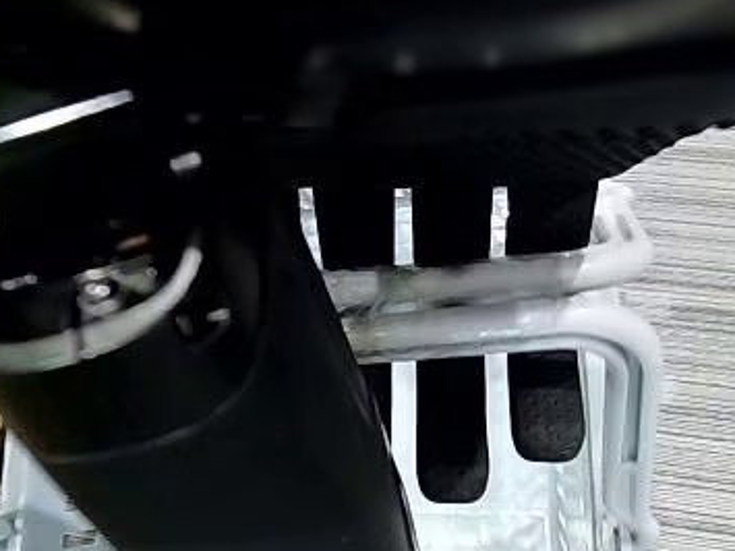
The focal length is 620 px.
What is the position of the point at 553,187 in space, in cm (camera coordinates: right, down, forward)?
(2.7, -1.3, 9.2)

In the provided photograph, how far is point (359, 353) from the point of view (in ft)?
0.332

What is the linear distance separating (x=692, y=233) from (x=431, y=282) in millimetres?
831

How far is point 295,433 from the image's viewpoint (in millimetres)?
66

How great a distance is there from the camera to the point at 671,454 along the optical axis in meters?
0.624

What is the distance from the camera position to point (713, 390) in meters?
0.666

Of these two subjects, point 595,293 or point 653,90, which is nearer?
point 653,90

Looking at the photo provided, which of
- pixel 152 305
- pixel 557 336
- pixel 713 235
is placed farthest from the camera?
pixel 713 235

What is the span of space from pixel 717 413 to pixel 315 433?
710mm

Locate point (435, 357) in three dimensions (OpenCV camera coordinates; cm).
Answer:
(1.1, 1.3, 10.1)

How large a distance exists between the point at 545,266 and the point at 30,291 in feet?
0.236

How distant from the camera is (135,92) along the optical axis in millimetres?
56

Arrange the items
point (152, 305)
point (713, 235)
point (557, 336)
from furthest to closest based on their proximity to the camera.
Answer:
point (713, 235) > point (557, 336) > point (152, 305)

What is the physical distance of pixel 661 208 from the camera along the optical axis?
0.850 metres

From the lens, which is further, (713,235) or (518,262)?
(713,235)

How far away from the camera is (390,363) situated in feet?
0.364

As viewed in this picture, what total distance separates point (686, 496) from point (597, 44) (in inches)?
26.27

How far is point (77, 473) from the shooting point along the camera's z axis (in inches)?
2.38

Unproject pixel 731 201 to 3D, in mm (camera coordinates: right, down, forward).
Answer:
(492, -99, 841)

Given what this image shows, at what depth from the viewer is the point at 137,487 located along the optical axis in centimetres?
6.2

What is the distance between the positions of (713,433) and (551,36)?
70.7 centimetres

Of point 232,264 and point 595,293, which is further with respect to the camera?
point 595,293

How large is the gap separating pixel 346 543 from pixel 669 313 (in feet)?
2.489
